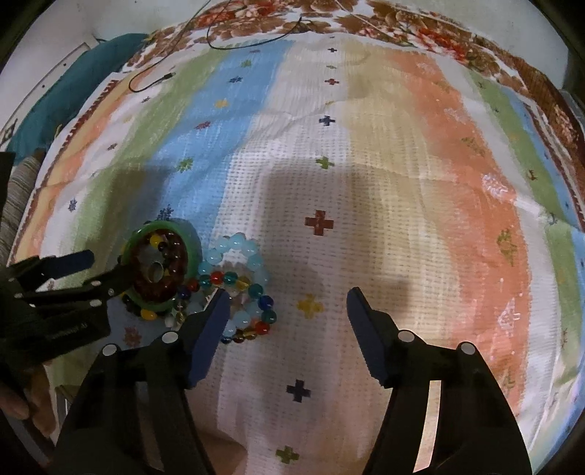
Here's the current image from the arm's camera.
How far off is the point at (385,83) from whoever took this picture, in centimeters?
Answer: Roughly 23.5 cm
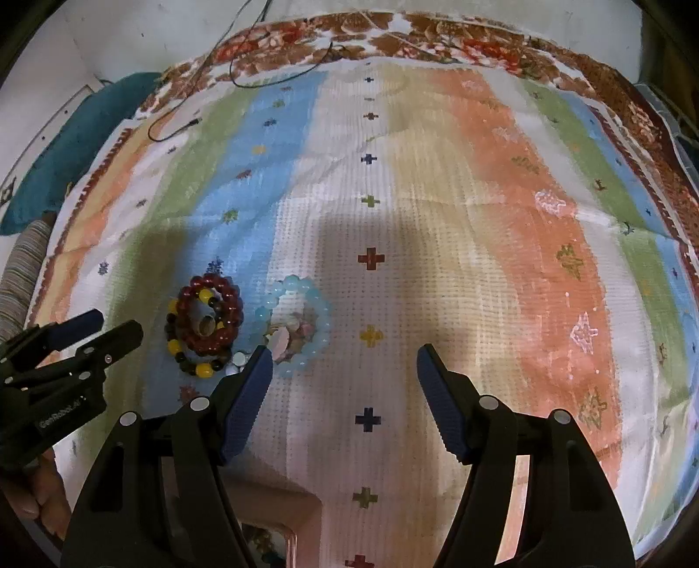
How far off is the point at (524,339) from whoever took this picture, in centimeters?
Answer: Roughly 16.6 cm
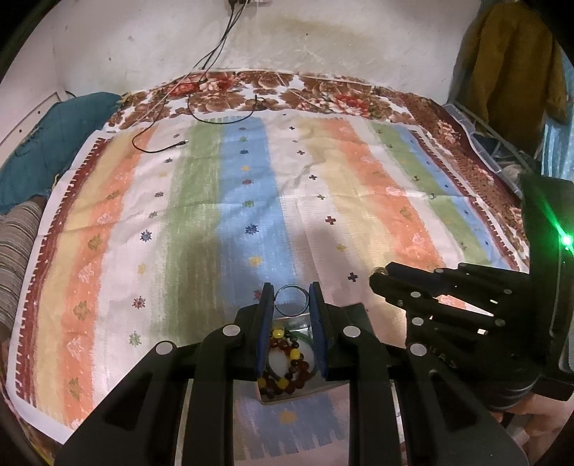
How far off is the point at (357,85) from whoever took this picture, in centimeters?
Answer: Roughly 81.1 cm
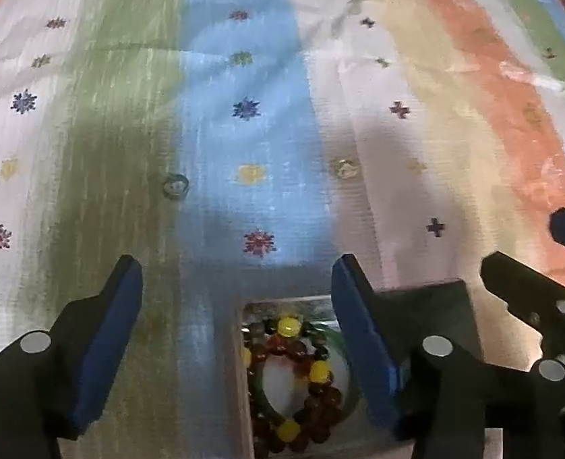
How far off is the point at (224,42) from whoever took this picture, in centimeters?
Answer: Roughly 35.2 cm
